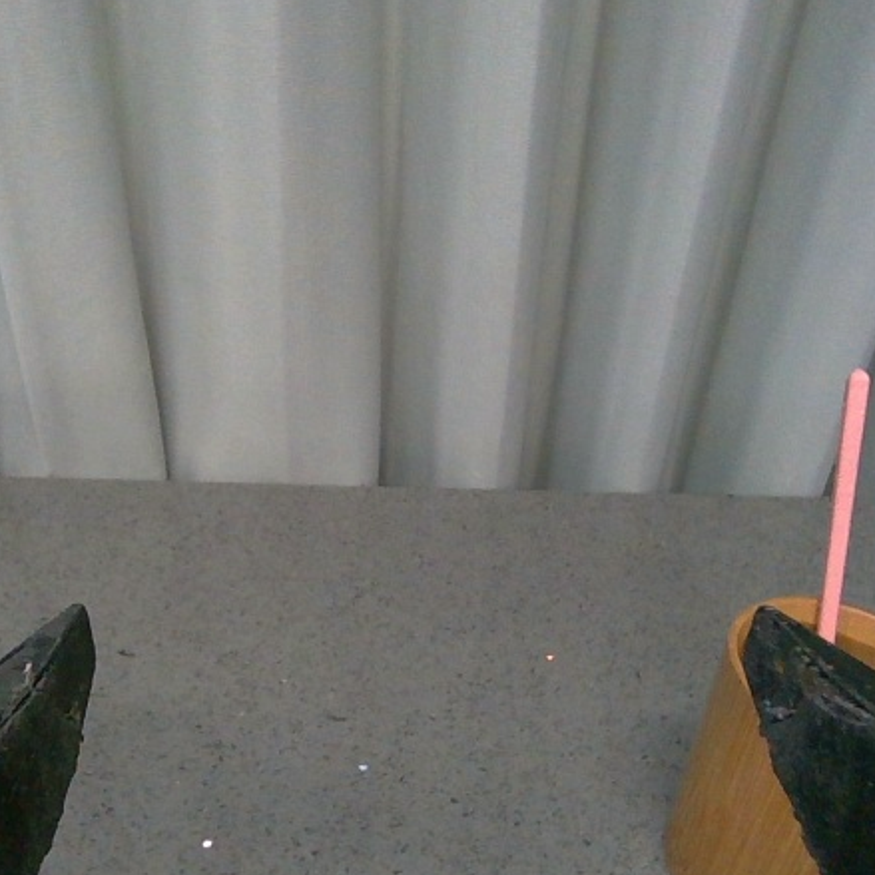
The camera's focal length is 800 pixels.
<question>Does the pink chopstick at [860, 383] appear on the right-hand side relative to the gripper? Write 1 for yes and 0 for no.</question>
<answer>1</answer>
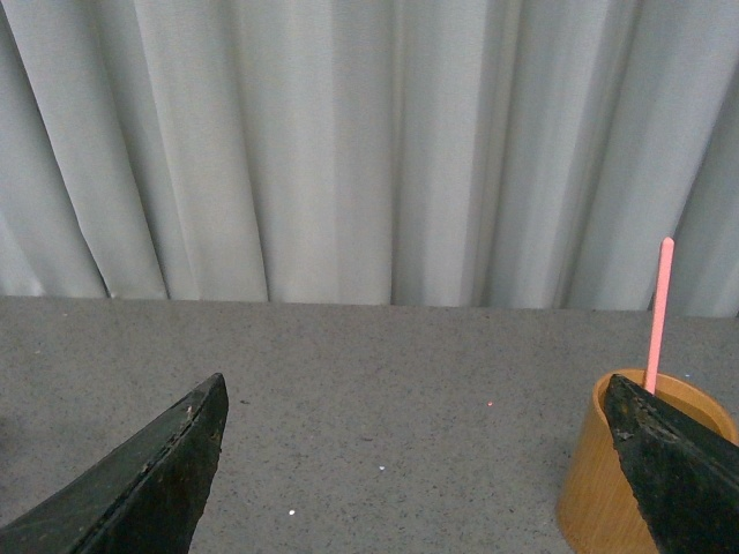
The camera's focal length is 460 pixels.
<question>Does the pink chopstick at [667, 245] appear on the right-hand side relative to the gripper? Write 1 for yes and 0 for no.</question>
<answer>1</answer>
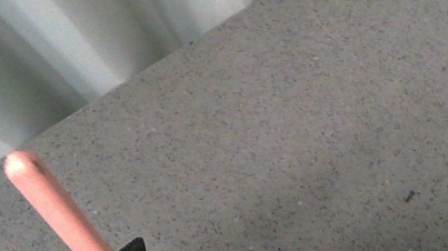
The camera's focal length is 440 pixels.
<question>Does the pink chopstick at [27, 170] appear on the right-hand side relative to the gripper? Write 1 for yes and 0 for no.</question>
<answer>0</answer>
